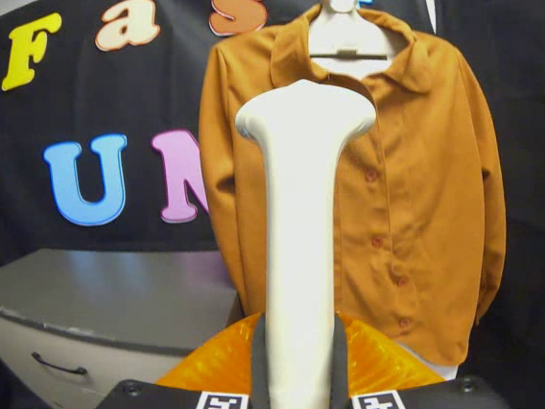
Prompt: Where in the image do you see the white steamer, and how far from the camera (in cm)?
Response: (300, 228), 13.2 centimetres

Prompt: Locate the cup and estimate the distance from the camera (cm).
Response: Not found.

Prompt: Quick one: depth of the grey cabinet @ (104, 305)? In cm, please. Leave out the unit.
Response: 38.2

